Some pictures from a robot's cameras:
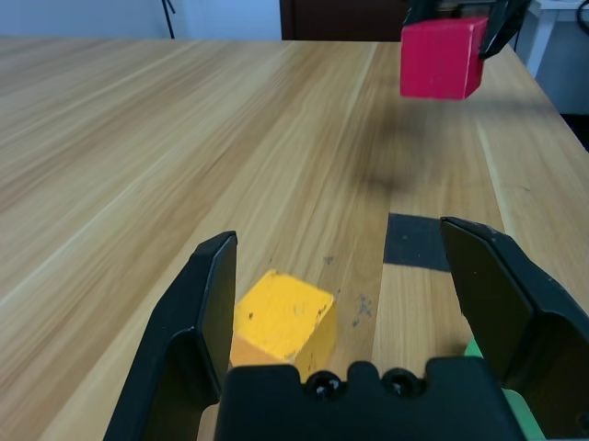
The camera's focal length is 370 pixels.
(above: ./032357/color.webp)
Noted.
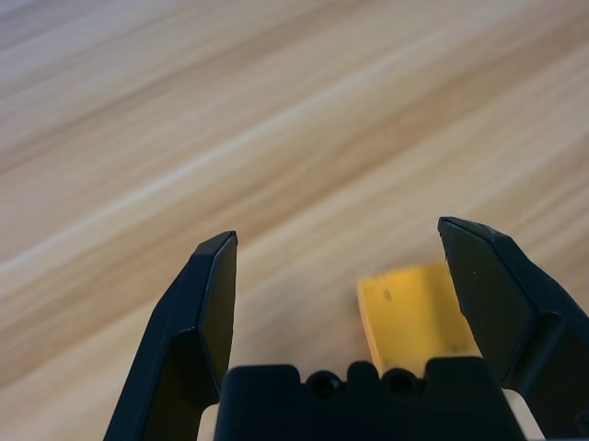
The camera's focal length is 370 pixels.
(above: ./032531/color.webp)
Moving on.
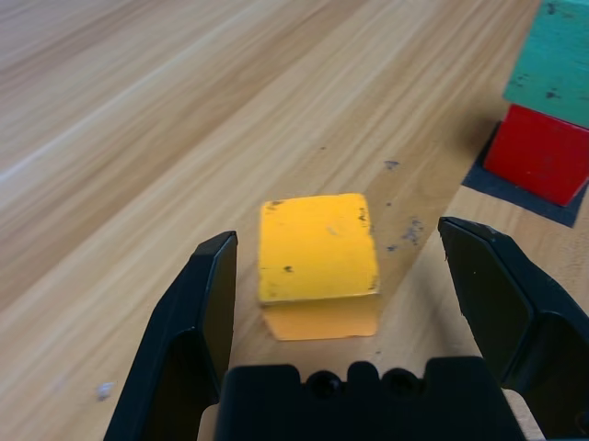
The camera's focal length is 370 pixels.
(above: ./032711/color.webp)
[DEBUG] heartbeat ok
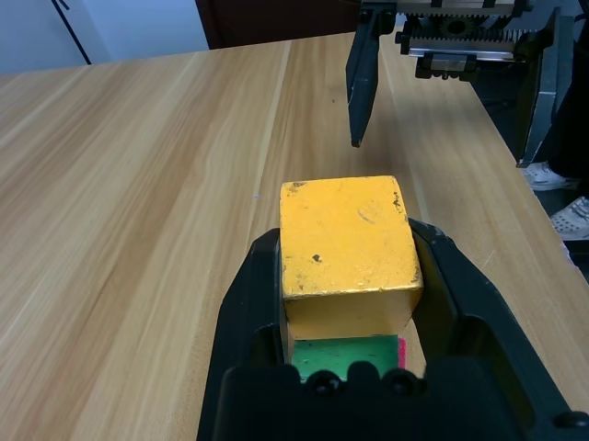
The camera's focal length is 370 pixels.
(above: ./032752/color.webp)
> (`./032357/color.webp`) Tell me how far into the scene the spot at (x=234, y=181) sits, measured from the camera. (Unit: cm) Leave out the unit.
31.2
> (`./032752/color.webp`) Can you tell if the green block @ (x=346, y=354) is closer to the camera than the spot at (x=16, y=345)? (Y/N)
Y
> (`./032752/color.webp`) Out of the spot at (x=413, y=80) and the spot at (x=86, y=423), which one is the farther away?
spot at (x=413, y=80)
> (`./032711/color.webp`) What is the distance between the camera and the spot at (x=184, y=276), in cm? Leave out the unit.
9.0
